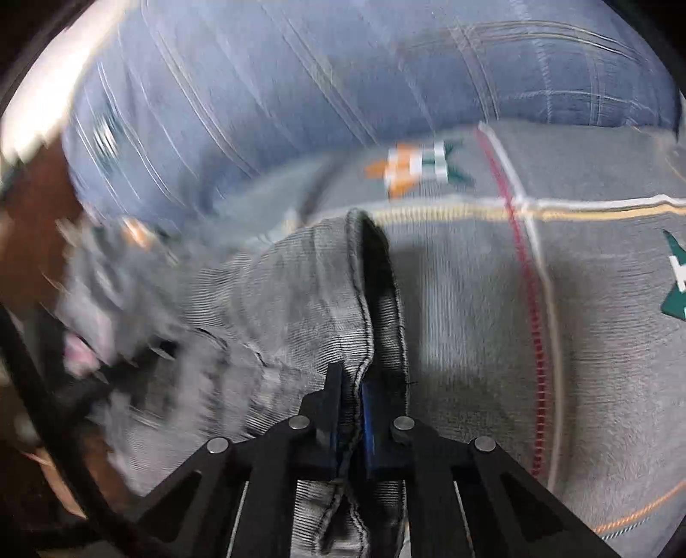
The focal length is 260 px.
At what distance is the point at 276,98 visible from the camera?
24.0cm

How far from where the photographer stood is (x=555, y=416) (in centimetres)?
9.5

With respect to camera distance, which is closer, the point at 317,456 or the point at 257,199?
the point at 317,456

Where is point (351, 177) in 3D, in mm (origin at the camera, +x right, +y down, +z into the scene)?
(5, -125, 248)

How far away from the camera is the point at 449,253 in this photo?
159mm

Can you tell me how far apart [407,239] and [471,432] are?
0.130 metres

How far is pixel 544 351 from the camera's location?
11.1 cm

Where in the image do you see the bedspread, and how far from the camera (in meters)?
(558,301), 0.116 meters

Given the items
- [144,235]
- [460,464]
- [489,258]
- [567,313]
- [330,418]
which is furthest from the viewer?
[144,235]

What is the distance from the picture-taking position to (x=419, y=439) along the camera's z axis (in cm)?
7.0

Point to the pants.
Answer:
(300, 292)

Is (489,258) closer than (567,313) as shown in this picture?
No

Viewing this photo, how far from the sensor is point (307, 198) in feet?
0.852

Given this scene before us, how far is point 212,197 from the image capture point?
37.7 cm

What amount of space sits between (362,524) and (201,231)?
1.395 ft

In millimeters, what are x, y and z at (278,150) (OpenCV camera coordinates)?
(-92, -201, 303)

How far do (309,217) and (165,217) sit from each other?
38.3 cm

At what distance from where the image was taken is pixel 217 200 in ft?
1.255

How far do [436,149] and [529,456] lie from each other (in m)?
0.264
